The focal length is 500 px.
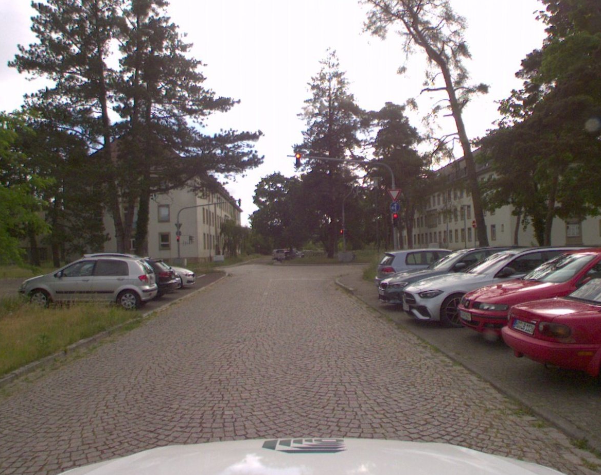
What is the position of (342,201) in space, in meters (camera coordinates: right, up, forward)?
(4.79, 3.93, 56.49)

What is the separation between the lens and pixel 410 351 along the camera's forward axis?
301 inches

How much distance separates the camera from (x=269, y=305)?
13953 millimetres

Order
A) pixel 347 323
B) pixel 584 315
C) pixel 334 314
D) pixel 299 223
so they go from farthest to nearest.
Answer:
pixel 299 223, pixel 334 314, pixel 347 323, pixel 584 315

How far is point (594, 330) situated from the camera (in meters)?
5.14

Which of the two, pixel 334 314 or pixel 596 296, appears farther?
pixel 334 314

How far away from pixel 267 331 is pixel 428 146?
28.4m

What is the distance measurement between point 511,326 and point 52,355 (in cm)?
672

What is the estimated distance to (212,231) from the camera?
7552cm

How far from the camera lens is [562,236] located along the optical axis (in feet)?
211

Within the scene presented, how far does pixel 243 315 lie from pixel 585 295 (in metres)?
7.64

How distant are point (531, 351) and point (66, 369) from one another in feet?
19.8

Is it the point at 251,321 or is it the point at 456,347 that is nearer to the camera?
the point at 456,347

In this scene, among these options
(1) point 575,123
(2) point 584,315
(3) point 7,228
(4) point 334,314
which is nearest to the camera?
(2) point 584,315

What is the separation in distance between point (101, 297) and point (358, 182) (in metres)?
44.4

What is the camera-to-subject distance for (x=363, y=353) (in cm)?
736

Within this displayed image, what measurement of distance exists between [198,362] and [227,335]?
7.07ft

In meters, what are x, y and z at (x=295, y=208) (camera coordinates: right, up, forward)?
(-0.56, 3.38, 58.74)

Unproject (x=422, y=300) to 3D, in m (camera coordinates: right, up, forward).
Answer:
(2.42, -1.24, 9.88)

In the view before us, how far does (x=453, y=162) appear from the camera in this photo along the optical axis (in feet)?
115

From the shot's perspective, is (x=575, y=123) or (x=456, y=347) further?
(x=575, y=123)

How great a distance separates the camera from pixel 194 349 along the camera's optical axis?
25.5 feet

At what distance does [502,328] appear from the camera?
6.24 meters
